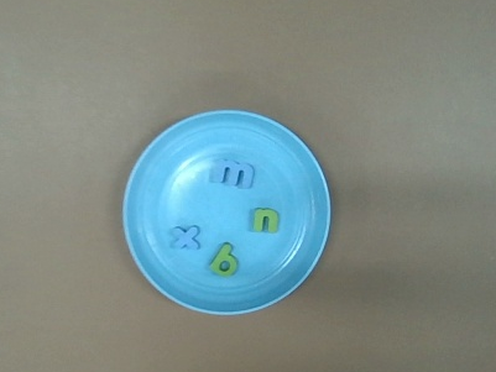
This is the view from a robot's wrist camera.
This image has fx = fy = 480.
Depth to the blue plate, please. -> 48.5 cm
Determine the physical width of the blue plate. -> 20.0 cm
